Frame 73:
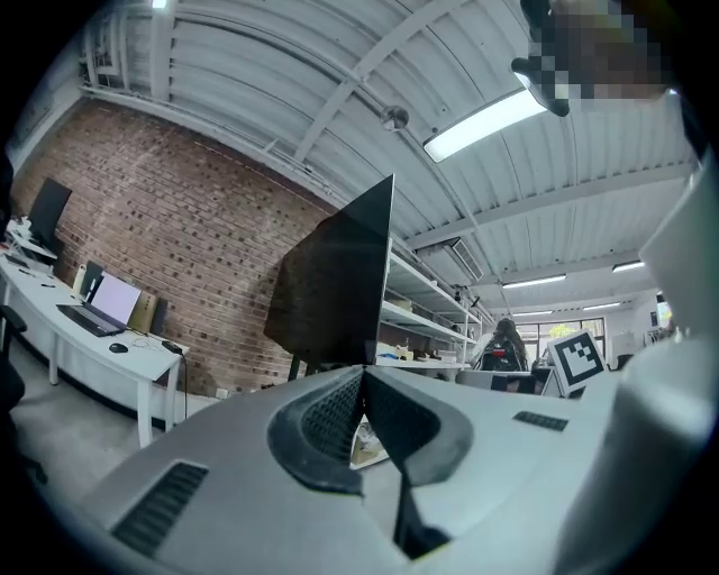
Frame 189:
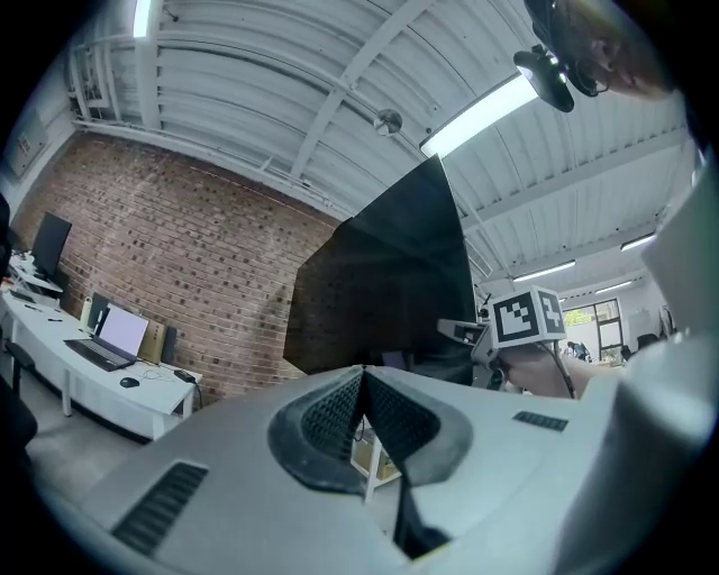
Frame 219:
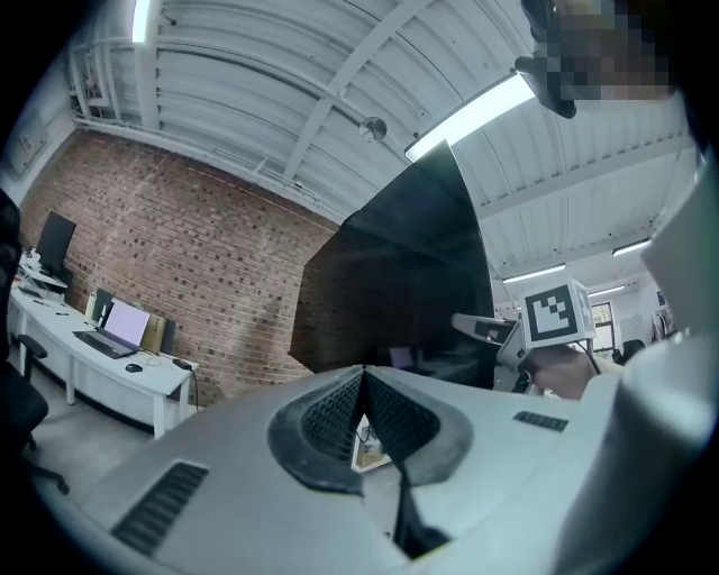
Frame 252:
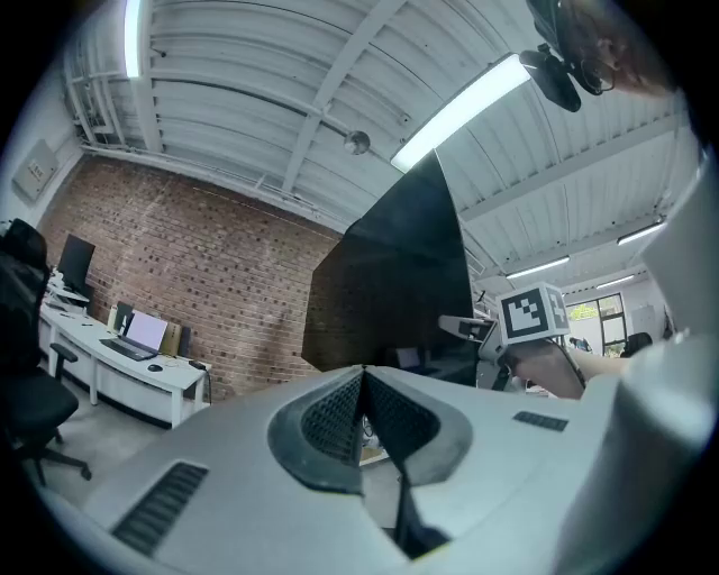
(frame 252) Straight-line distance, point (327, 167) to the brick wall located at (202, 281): 1.73 meters.
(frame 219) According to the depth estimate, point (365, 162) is 1.55 meters from the camera.
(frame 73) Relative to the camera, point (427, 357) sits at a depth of 1.90 meters.
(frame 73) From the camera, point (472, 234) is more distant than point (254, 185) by 0.88 meters.
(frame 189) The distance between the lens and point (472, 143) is 1.10 meters.
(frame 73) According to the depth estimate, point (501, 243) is 2.16 meters from the camera.
